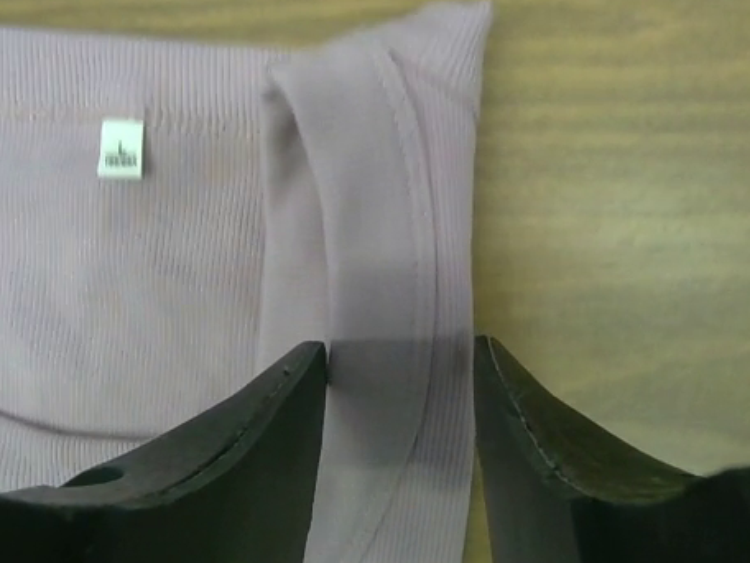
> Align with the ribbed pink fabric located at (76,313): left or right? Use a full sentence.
Aligning the TCP with the ribbed pink fabric located at (76,313) requires a shift to the left.
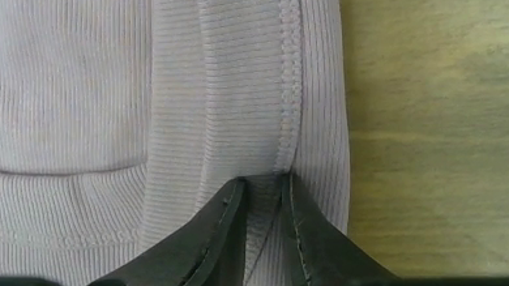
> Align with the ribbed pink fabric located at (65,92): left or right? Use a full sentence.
Aligning the TCP with the ribbed pink fabric located at (65,92) requires a shift to the left.
